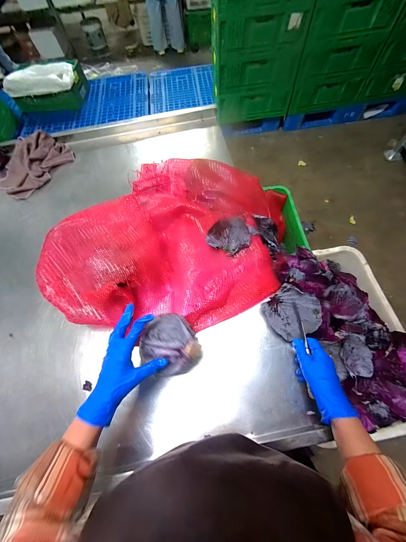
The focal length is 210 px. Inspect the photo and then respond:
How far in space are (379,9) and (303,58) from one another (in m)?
0.420

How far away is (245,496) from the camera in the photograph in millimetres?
201

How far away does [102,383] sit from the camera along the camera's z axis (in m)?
0.362

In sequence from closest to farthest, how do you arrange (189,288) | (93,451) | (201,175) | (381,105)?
(93,451)
(189,288)
(201,175)
(381,105)

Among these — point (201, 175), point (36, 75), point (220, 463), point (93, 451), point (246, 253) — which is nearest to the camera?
point (220, 463)

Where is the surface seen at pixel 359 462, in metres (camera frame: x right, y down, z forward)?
(0.223, 0.271, 0.293)

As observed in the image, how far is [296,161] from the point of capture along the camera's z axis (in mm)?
1724

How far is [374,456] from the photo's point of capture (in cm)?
29.3

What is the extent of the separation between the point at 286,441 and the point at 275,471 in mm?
231

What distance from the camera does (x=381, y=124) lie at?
163.6cm

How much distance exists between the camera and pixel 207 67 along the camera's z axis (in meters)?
2.085

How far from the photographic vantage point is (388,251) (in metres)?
1.441

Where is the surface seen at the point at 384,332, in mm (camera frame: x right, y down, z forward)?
(604, 202, 678)

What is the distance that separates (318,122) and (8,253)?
7.695 feet

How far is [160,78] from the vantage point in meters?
2.122

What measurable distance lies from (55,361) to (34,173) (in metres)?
0.685

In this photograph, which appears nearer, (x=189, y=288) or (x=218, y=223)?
(x=189, y=288)

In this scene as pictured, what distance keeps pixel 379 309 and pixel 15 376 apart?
109.3 cm

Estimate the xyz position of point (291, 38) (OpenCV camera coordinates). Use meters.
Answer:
(0.579, -1.503, 1.329)

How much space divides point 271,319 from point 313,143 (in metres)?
1.896

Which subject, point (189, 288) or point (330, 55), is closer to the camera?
point (189, 288)

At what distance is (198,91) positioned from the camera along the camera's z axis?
2.007m

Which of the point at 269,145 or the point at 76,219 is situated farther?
the point at 269,145
